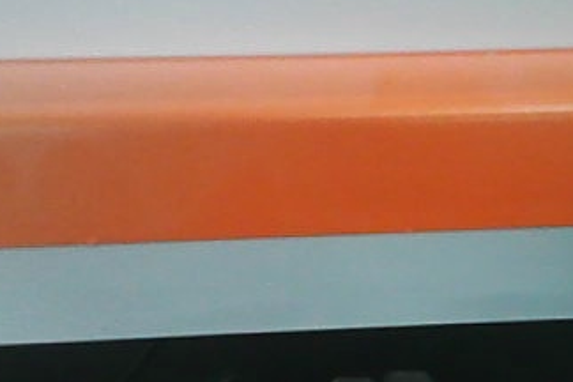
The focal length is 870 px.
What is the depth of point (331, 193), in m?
0.142
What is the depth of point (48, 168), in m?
0.138
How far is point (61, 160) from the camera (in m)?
0.138
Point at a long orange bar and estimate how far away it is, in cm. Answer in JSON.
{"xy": [398, 147], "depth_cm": 13.8}
